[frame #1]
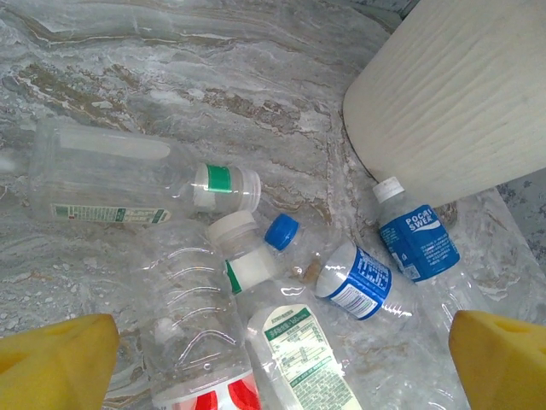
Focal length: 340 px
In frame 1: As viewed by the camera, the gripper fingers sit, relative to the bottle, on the right.
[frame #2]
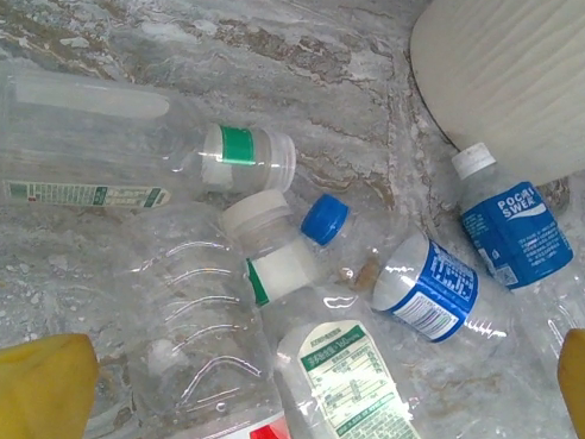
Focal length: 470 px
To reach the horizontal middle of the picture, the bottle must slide right.
